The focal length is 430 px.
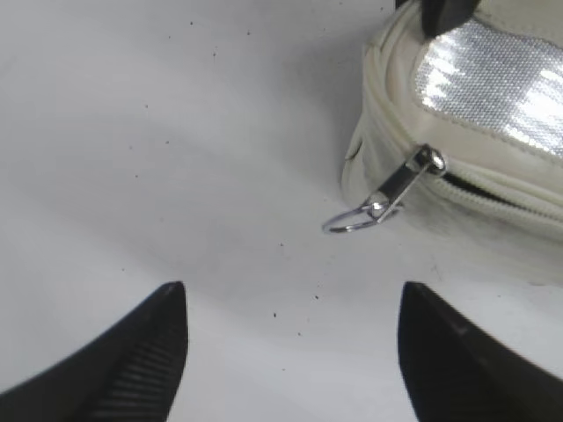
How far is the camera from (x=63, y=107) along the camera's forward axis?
0.297 metres

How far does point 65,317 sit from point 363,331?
0.188m

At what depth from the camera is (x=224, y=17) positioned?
297mm

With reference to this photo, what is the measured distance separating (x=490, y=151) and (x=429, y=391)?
8.7 centimetres

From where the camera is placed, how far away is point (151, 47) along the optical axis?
11.72 inches

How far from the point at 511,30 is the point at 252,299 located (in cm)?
19.5

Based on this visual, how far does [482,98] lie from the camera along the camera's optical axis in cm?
15.3

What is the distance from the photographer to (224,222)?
27.7 centimetres

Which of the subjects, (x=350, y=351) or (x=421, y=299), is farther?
(x=350, y=351)

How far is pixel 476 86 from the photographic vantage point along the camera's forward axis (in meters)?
0.154

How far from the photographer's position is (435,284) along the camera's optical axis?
0.259m

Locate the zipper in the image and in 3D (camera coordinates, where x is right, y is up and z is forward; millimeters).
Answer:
(387, 198), at (35, 0, 147)

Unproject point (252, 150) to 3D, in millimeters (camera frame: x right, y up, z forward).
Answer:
(-20, 31, 282)

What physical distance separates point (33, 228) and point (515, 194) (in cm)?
28.1

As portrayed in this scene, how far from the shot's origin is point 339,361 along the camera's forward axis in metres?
0.257

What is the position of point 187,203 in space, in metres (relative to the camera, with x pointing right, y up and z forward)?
(-0.063, -0.003, 0.280)

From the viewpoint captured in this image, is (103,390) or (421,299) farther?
(421,299)

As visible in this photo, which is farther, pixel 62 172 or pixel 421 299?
pixel 62 172
